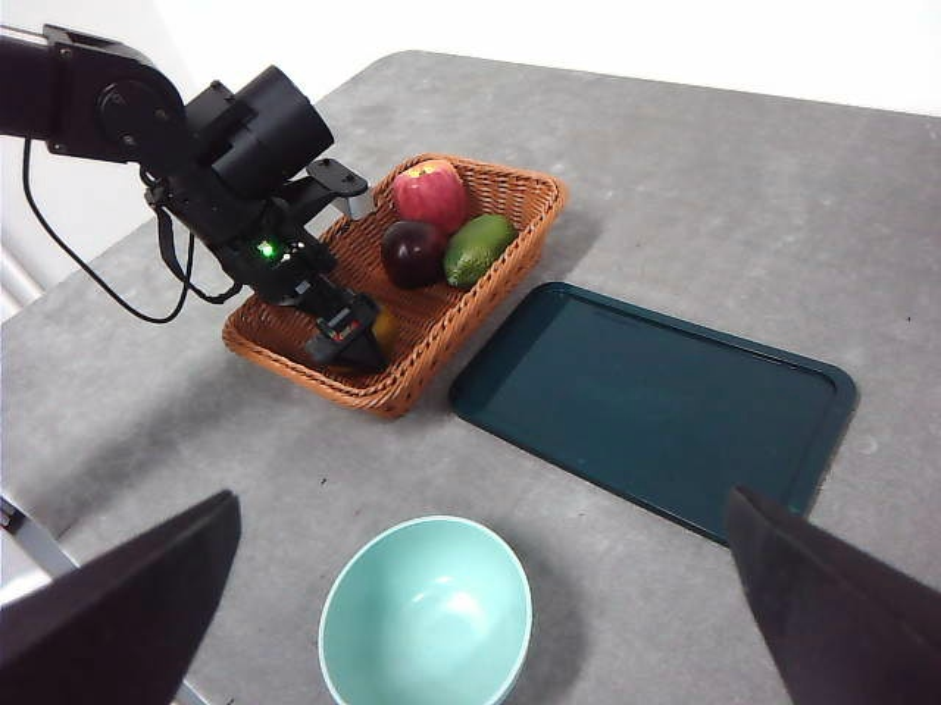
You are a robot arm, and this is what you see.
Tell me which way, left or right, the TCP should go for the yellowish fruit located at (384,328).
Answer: Left.
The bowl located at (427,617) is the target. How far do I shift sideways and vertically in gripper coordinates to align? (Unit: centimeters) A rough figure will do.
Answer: 4 centimeters to the left, 24 centimeters down.
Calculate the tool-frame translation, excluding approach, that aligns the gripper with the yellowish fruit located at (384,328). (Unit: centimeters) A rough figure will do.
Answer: 8 centimeters to the left, 11 centimeters down.
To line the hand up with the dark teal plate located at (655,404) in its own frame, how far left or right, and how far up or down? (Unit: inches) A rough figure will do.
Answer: 5 inches to the right, 6 inches down.
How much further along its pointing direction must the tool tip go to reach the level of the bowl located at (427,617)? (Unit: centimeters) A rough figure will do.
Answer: 22 centimeters.
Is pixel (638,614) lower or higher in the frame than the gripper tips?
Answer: Lower.
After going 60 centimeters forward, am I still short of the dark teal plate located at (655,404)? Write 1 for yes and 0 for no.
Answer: 0
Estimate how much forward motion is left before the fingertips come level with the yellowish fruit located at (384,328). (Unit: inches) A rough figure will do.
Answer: 16 inches.
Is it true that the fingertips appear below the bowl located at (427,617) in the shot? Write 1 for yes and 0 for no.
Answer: 0.
